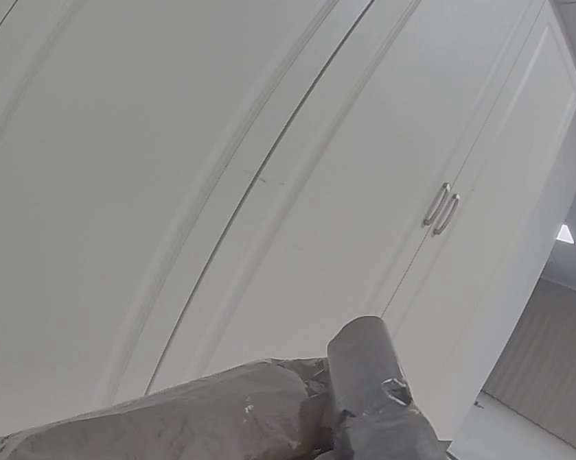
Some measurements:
(1) What's the depth of point (144, 310) in this frame? In centimetres, please. Roughly is fine.
Solution: 50
(2) What's the depth of point (298, 86) in this frame? In centimetres, please. Roughly is fine.
Solution: 54
(3) What's the depth of point (172, 209) in this frame? In centimetres, please. Roughly is fine.
Solution: 50
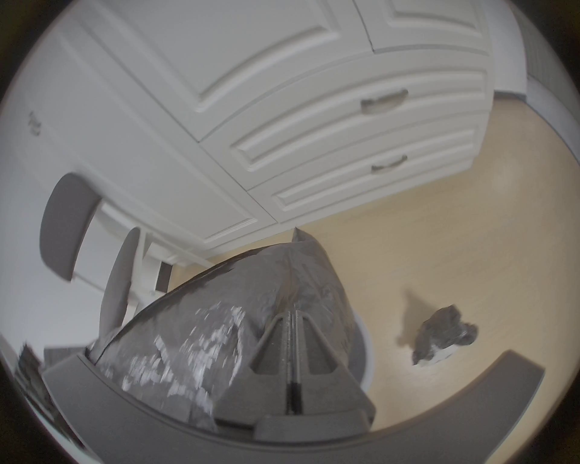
(4) What's the depth of point (195, 127) in this frame? In centimetres, please. Roughly is fine.
Solution: 26
(5) What's the depth of point (263, 239) in this frame? In centimetres, please. Roughly is fine.
Solution: 68
(6) What's the depth of point (378, 345) in this frame? In centimetres, please. Roughly is fine.
Solution: 32
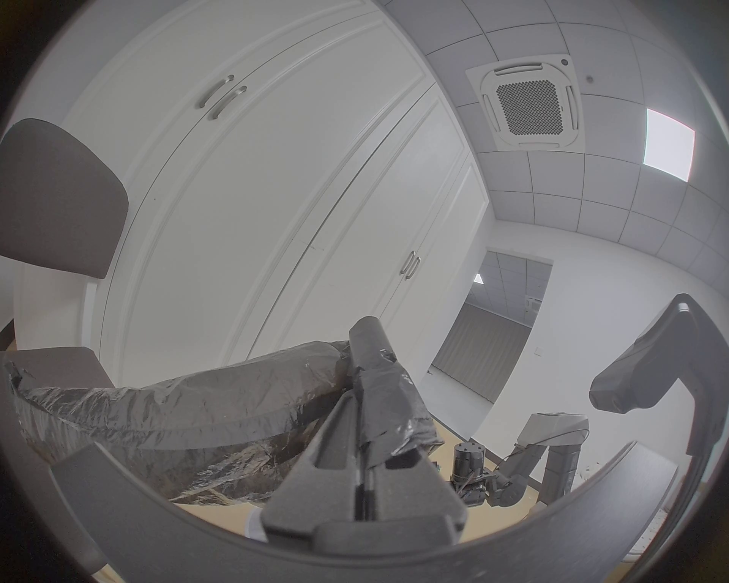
(7) What's the depth of point (289, 341) in this frame? In centimetres, please. Roughly is fine.
Solution: 56
(8) What's the depth of point (342, 221) in this frame? In centimetres, please. Roughly is fine.
Solution: 55
(9) What's the depth of point (539, 267) in this frame? In centimetres, please. Roughly is fine.
Solution: 267
